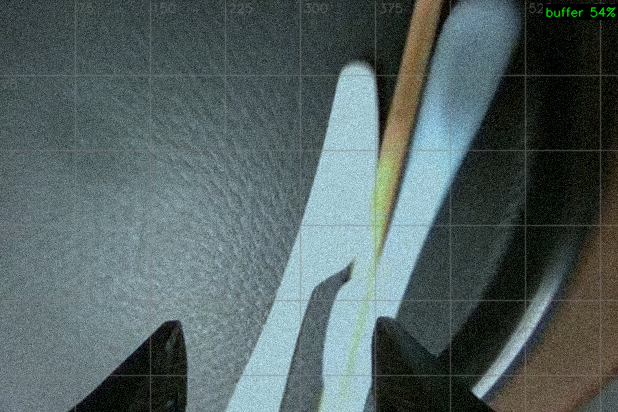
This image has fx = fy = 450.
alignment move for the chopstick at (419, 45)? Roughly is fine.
Right 5 centimeters and up 5 centimeters

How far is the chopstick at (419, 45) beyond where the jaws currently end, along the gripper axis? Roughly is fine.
9 centimeters

